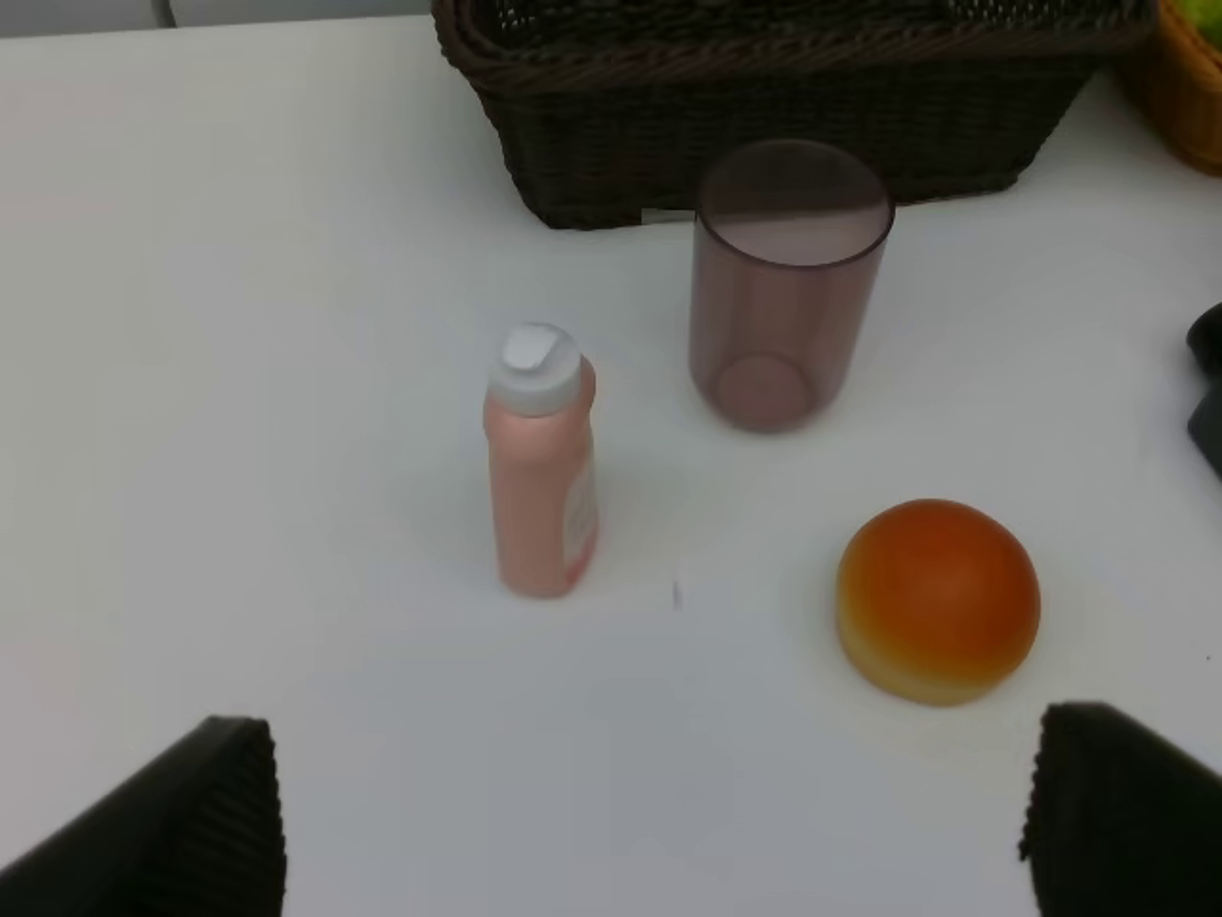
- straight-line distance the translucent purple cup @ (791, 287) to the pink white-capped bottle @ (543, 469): 11 centimetres
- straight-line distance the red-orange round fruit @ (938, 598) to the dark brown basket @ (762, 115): 22 centimetres
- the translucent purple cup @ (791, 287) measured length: 11 centimetres
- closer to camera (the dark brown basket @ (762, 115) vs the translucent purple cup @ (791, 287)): the translucent purple cup
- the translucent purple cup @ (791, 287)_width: 6 centimetres
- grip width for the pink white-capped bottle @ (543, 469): 3 centimetres
